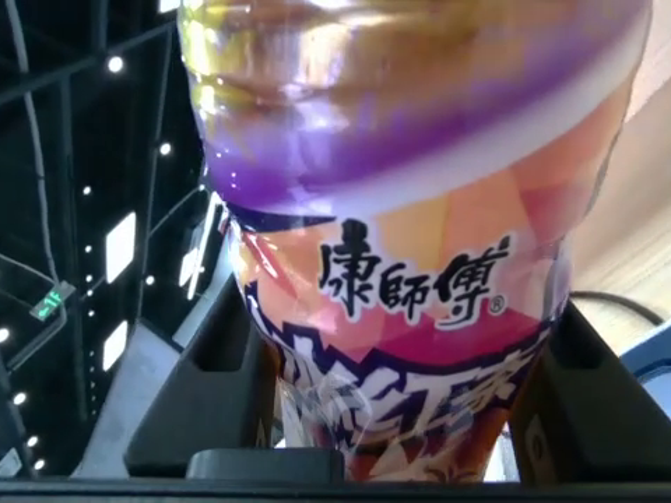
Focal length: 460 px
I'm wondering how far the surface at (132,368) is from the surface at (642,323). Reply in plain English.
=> Around 30.5in.
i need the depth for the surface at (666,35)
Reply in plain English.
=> 13.1in, roughly.
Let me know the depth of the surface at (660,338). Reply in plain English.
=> It's 5.5in away.
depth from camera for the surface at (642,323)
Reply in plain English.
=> Around 10.3in.
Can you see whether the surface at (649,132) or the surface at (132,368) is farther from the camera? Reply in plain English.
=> The surface at (132,368) is the more distant one.
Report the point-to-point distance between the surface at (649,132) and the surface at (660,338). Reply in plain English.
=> It's about 11.1in.
